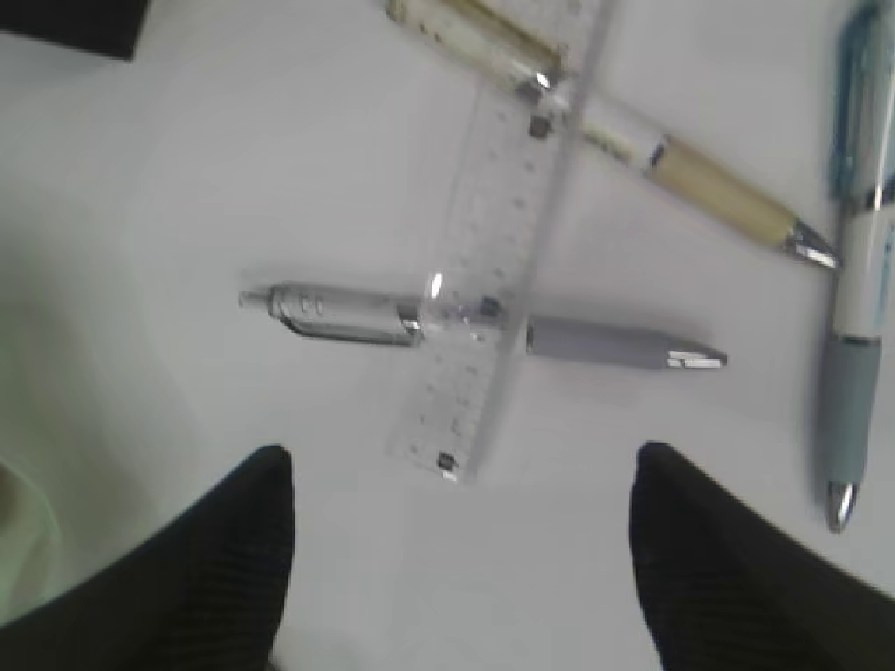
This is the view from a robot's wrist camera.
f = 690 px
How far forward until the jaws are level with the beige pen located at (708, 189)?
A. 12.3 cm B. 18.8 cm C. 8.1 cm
C
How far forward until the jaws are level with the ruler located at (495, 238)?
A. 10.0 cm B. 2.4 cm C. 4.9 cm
A
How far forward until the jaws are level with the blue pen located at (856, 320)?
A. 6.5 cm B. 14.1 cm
A
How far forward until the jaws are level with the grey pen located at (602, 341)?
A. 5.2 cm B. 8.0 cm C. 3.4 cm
B
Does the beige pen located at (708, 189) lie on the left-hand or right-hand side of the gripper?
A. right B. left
A
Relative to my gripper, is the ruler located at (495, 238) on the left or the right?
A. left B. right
B
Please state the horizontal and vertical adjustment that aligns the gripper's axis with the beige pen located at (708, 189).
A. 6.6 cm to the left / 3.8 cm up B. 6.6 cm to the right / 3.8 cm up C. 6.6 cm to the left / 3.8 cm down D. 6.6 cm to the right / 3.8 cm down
B
